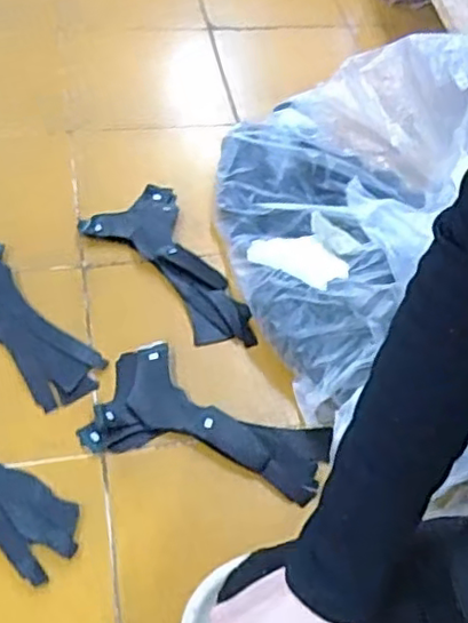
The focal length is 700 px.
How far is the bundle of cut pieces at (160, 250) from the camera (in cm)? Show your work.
Endpoints: (146, 185), (249, 347)
Physical size ≈ 18.9 cm
Size in pixels = sqrt((249 - 146)^2 + (347 - 185)^2) = 192 px
Depth = focal length * physical size / size in pixels = 700 * 18.9 / 192 = 68.9 cm
